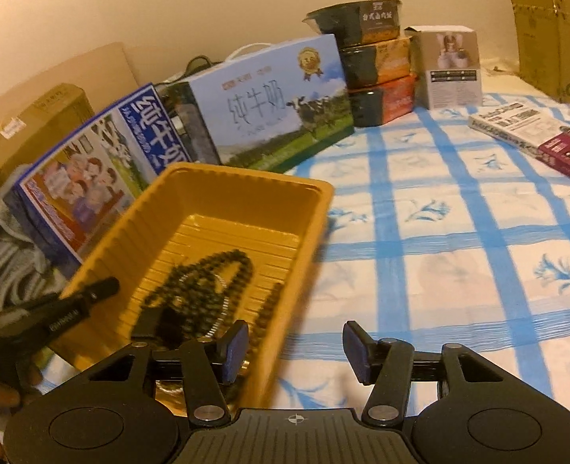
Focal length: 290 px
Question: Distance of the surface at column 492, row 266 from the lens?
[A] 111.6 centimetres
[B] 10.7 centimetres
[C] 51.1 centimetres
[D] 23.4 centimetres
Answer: [D] 23.4 centimetres

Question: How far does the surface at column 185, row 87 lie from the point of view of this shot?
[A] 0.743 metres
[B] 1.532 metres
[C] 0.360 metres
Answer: [C] 0.360 metres

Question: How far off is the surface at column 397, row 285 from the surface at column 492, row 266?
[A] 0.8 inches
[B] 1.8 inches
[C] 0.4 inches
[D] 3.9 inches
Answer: [D] 3.9 inches

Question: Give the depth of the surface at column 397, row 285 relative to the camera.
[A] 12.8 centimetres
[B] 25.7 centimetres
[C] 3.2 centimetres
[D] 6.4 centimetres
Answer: [B] 25.7 centimetres

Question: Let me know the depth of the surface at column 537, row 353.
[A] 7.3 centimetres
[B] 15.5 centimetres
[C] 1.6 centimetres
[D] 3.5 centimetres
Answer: [B] 15.5 centimetres

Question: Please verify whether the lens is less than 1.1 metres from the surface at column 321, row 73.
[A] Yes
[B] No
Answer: [A] Yes

